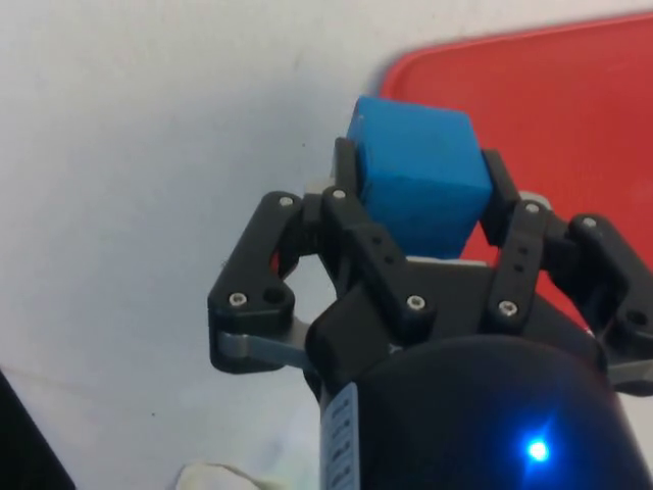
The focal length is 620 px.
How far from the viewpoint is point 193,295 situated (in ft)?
1.67

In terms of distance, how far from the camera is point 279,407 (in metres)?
0.60

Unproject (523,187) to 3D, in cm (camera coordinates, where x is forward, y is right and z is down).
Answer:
(43.9, 13.7, -4.8)

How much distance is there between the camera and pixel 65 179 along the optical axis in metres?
0.44

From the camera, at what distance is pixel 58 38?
0.38m

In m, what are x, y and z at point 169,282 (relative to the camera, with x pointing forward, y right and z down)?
(0.499, -0.127, 0.021)

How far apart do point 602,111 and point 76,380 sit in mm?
492

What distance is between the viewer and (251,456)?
2.148ft

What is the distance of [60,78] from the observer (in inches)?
15.39

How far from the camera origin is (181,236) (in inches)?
18.50

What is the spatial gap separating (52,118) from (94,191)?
2.28 inches

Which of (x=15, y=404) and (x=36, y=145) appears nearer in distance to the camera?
(x=36, y=145)

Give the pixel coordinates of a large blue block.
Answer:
(416,174)

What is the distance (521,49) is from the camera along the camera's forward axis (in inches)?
14.77

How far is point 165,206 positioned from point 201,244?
0.04 m

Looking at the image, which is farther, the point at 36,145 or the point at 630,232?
the point at 630,232

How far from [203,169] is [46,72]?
0.11 m

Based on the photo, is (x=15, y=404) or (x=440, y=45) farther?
(x=15, y=404)
